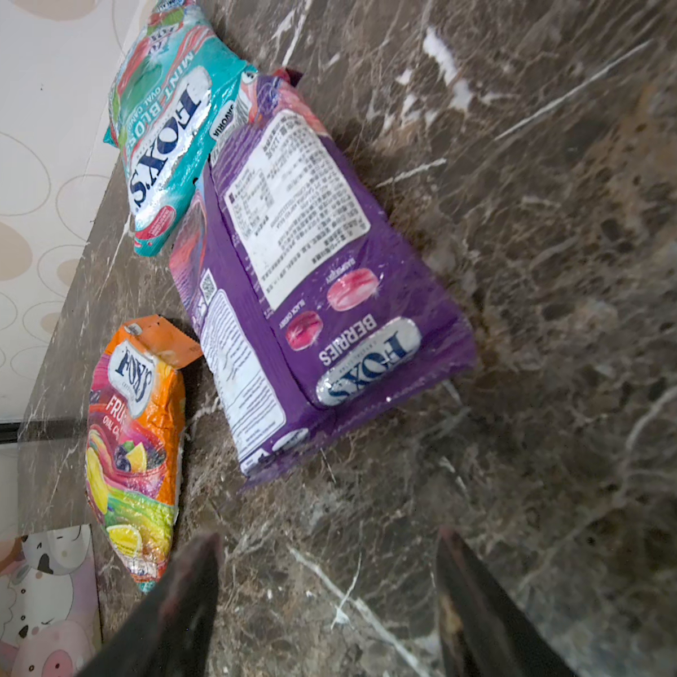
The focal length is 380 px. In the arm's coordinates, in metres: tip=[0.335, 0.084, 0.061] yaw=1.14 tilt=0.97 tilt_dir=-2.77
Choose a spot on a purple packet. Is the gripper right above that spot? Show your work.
Purple packet: pixel (312, 281)
Going straight down, the gripper lands at: (427, 509)
Error right in the image ≈ -0.025 m
Error up in the image ≈ 0.073 m
Image right, in the arm's axes = (cos(yaw), sin(yaw)) = (cos(1.14), sin(1.14)) = (0.418, 0.909)
Image up, in the arm's axes = (-sin(yaw), cos(yaw)) = (-0.909, 0.418)
Move = error right · image right + error up · image up = -0.025 · (0.418, 0.909) + 0.073 · (-0.909, 0.418) = (-0.077, 0.008) m
Goal = tip + move = (0.335, 0.084) + (-0.077, 0.008) = (0.258, 0.092) m
Distance to move = √((-0.077)² + 0.008²) = 0.077 m
Lined up (within 0.02 m)? 0.077 ≥ 0.02, so no
